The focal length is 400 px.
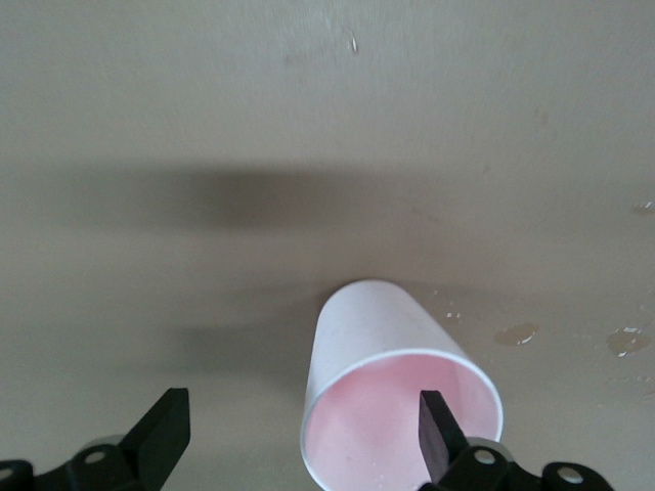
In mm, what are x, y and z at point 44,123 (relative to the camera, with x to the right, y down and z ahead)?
(-128, -57, 175)

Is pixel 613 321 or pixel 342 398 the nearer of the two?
pixel 342 398

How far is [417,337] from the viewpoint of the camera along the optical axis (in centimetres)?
14.6

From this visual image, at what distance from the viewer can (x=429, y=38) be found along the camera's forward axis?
0.580ft

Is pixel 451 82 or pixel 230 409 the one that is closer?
pixel 451 82

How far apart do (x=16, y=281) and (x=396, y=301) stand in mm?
190

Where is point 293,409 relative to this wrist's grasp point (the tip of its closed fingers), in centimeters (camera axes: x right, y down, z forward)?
(-1.2, 3.5, 7.6)

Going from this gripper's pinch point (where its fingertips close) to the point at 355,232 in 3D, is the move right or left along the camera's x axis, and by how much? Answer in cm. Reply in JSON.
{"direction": "right", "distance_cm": 2.3}

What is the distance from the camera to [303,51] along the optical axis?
0.175m

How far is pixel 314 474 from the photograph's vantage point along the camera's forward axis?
0.482 ft

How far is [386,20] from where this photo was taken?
17.3 cm

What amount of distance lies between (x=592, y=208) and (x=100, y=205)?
253mm

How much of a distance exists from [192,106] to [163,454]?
14.1 cm

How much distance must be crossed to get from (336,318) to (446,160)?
0.312ft

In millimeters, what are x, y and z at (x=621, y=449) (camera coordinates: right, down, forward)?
(205, 140, 277)

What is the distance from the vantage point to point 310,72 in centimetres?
17.8

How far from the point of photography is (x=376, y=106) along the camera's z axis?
185 mm

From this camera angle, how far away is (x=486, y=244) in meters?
0.214

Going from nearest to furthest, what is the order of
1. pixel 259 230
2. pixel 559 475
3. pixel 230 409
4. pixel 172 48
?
pixel 559 475 → pixel 172 48 → pixel 259 230 → pixel 230 409

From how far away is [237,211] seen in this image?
19.6cm

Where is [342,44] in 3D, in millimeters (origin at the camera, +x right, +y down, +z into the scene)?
(5, -91, 175)

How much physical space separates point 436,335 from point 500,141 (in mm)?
105

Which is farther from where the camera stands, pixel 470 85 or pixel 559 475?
pixel 470 85

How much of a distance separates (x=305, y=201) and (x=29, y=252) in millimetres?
139

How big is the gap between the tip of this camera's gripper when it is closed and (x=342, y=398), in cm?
4.2

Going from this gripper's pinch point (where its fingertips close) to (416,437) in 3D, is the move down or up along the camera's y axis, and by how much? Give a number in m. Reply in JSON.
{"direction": "down", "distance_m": 0.026}

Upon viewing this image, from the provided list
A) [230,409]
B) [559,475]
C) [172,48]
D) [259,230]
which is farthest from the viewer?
[230,409]
